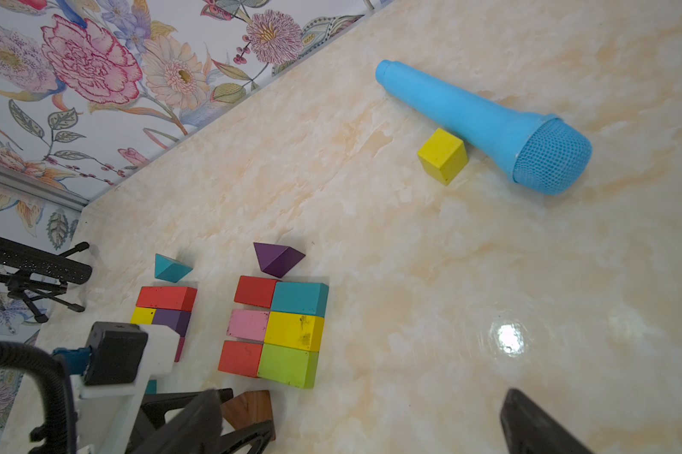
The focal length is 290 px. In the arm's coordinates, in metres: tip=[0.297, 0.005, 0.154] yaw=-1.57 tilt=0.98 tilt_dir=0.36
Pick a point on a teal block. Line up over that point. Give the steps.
Teal block: pixel (297, 298)
Spot straight below the gripper: (452, 398)
Error right in the picture ~ -0.142 m
Error up in the picture ~ 0.083 m
Picture right, in the arm's axes = (cos(yaw), sin(yaw)) = (cos(-1.57), sin(-1.57)) = (0.001, -1.000)
Picture up, in the arm's axes = (-sin(yaw), cos(yaw)) = (1.000, 0.001)
Move = error right * picture right + error up * picture up = -0.142 * (0.001, -1.000) + 0.083 * (1.000, 0.001) = (0.083, 0.142) m
Target = tip + move = (0.297, 0.005) + (0.083, 0.142) = (0.380, 0.147) m
Length of the move = sqrt(0.083**2 + 0.142**2) = 0.164 m
Lined up to begin with (within 0.02 m)? 0.164 >= 0.02, so no
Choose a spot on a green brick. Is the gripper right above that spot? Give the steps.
Green brick: pixel (288, 366)
Spot straight below the gripper: (452, 398)
Error right in the picture ~ -0.146 m
Error up in the picture ~ 0.022 m
Picture right, in the arm's axes = (cos(yaw), sin(yaw)) = (cos(-1.57), sin(-1.57)) = (0.001, -1.000)
Picture up, in the arm's axes = (-sin(yaw), cos(yaw)) = (1.000, 0.001)
Move = error right * picture right + error up * picture up = -0.146 * (0.001, -1.000) + 0.022 * (1.000, 0.001) = (0.022, 0.146) m
Target = tip + move = (0.297, 0.005) + (0.022, 0.146) = (0.319, 0.151) m
Length of the move = sqrt(0.022**2 + 0.146**2) = 0.148 m
Lined up (within 0.02 m)? 0.148 >= 0.02, so no
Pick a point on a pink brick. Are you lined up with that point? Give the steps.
Pink brick: pixel (248, 321)
Spot straight below the gripper: (452, 398)
Error right in the picture ~ -0.208 m
Error up in the picture ~ 0.066 m
Picture right, in the arm's axes = (cos(yaw), sin(yaw)) = (cos(-1.57), sin(-1.57)) = (0.001, -1.000)
Picture up, in the arm's axes = (-sin(yaw), cos(yaw)) = (1.000, 0.001)
Move = error right * picture right + error up * picture up = -0.208 * (0.001, -1.000) + 0.066 * (1.000, 0.001) = (0.066, 0.208) m
Target = tip + move = (0.297, 0.005) + (0.066, 0.208) = (0.363, 0.213) m
Length of the move = sqrt(0.066**2 + 0.208**2) = 0.218 m
Lined up (within 0.02 m)? 0.218 >= 0.02, so no
